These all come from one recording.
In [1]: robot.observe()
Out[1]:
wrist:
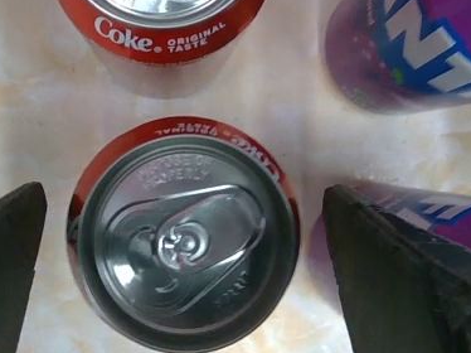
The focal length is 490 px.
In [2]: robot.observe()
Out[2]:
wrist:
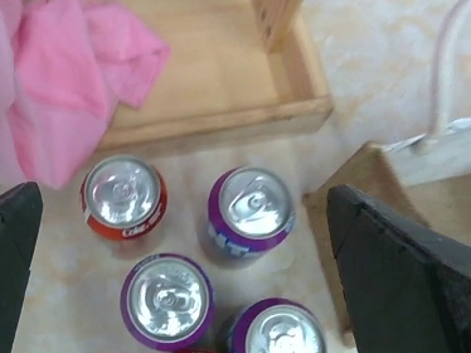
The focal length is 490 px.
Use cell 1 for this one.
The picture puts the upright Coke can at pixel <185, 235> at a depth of 0.12 metres.
